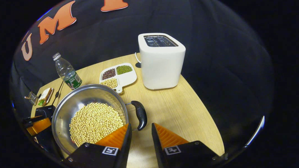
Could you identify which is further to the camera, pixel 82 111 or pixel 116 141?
pixel 82 111

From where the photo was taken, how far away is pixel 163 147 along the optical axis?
0.073m

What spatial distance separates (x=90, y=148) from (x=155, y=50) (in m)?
0.232

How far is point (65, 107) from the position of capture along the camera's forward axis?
7.92 inches

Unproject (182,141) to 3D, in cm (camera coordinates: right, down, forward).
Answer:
(4.2, 7.3, 8.2)

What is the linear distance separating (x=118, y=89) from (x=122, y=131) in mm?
215

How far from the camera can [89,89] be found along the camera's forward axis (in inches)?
9.37

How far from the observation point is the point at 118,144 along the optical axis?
0.076 m

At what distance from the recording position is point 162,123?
0.747ft

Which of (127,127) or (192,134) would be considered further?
(192,134)

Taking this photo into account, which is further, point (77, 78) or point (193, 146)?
point (77, 78)

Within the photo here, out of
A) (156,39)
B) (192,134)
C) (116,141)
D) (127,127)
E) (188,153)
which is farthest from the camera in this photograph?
(156,39)

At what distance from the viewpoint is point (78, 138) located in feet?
0.530

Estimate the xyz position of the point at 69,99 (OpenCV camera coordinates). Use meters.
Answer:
(-0.268, 0.053, 0.214)

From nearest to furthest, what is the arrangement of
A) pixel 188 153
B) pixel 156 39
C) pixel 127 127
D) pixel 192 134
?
pixel 188 153, pixel 127 127, pixel 192 134, pixel 156 39

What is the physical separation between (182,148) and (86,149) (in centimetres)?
9.4

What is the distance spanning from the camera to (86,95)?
0.247 metres

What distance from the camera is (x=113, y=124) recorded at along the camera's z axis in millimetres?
207

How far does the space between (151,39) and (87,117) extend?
37.3 centimetres

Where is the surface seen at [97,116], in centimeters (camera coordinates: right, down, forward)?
(-15.5, 10.7, 22.5)

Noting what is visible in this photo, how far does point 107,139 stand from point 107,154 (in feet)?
0.122

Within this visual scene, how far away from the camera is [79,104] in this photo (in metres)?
0.241

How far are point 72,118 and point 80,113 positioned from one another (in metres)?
0.042
